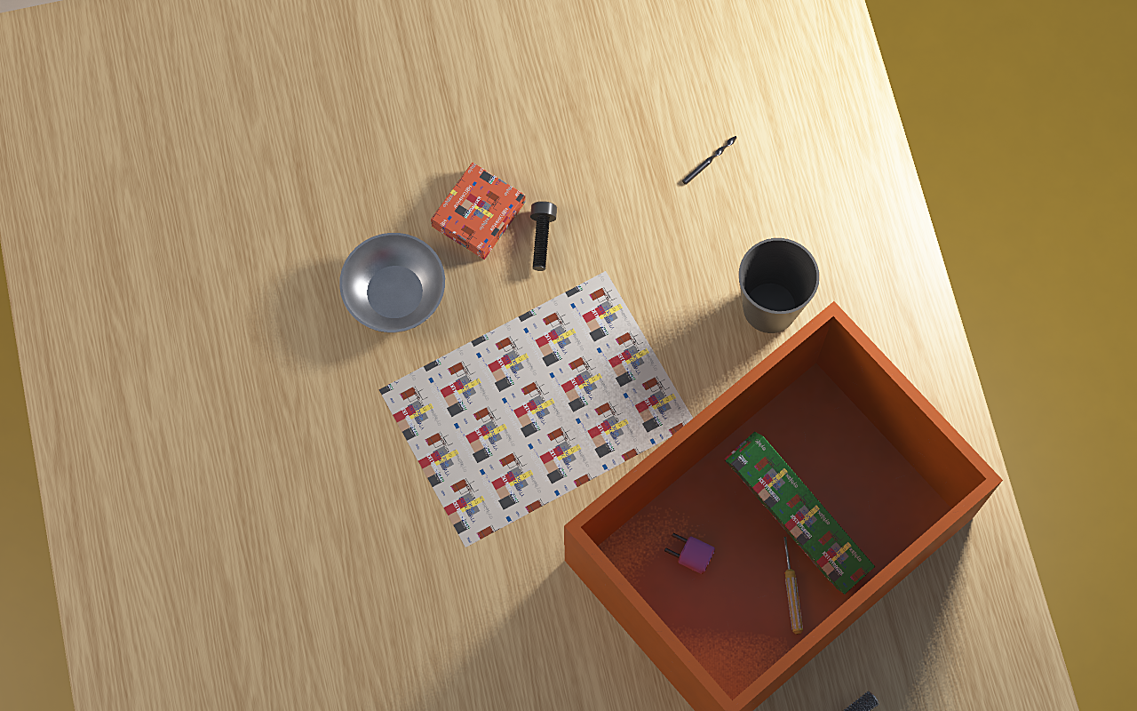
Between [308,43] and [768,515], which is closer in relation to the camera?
[768,515]

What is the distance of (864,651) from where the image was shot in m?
2.321

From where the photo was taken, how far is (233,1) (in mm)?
2562

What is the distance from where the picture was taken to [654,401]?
2.408m

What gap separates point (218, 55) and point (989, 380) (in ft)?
4.723

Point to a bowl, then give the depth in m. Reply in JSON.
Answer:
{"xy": [392, 283], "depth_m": 2.448}

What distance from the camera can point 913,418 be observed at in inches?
89.26

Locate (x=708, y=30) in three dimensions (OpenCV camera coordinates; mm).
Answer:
(169, -392, 2550)

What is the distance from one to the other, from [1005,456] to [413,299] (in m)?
1.276

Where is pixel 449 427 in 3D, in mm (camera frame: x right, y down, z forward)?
(-135, 81, 2399)

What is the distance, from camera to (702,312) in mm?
2441

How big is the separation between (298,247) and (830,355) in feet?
2.065

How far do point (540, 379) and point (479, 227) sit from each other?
192mm

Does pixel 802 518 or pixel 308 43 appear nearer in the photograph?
pixel 802 518

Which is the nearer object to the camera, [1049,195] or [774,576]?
[774,576]

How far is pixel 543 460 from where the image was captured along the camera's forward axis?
238.7 cm

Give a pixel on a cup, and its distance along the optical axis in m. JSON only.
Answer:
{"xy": [776, 283], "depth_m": 2.444}

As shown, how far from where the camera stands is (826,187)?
2.488 m

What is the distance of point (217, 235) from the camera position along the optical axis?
97.24 inches
